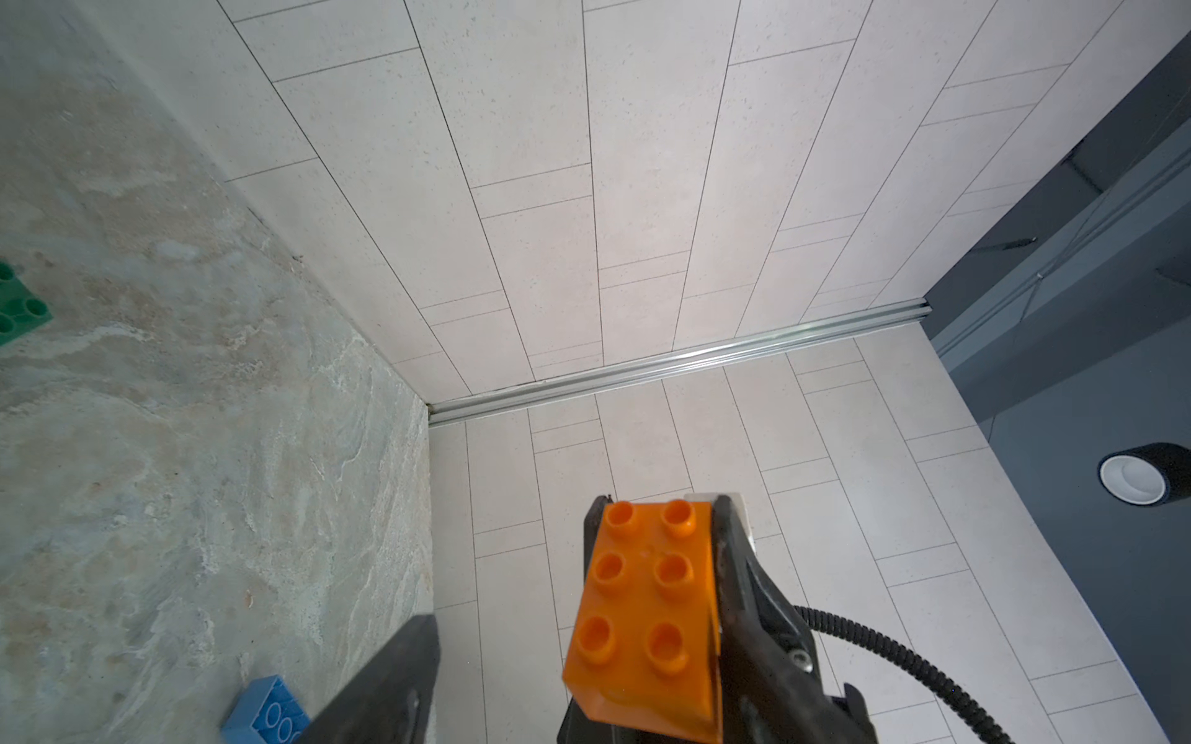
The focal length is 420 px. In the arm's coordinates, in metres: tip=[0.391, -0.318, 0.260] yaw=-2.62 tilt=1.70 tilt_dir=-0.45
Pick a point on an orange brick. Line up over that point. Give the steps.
Orange brick: at (651, 606)
Going straight down, the gripper lands: left of the image
Error right in the image ≈ -0.005 m (measured parallel to the ground, though from here the point appears right of the landing spot)
Error up in the image ≈ -0.013 m
Image right, in the arm's axes = (cos(yaw), sin(yaw)) = (cos(-2.62), sin(-2.62)) = (-0.867, -0.498)
Image up, in the arm's axes = (-sin(yaw), cos(yaw)) = (0.498, -0.867)
Move = error right × image right + error up × image up = -0.005 × (-0.867, -0.498) + (-0.013) × (0.498, -0.867) = (-0.002, 0.014) m
Target = tip + move = (0.391, -0.318) + (-0.002, 0.014) = (0.389, -0.304) m
Distance to move = √((-0.002)² + 0.014²) = 0.014 m
Already lined up (within 0.02 m)? 0.014 < 0.02, so yes
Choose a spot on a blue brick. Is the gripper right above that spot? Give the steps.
Blue brick: at (268, 711)
Going straight down, the gripper lands: left of the image
Error right in the image ≈ 0.066 m
Error up in the image ≈ 0.191 m
Image right, in the arm's axes = (cos(yaw), sin(yaw)) = (cos(-2.62), sin(-2.62)) = (-0.867, -0.498)
Image up, in the arm's axes = (-sin(yaw), cos(yaw)) = (0.498, -0.867)
Move = error right × image right + error up × image up = 0.066 × (-0.867, -0.498) + 0.191 × (0.498, -0.867) = (0.038, -0.198) m
Target = tip + move = (0.391, -0.318) + (0.038, -0.198) = (0.429, -0.516) m
Distance to move = √(0.038² + (-0.198)²) = 0.202 m
Lined up (within 0.02 m)? 0.202 ≥ 0.02, so no
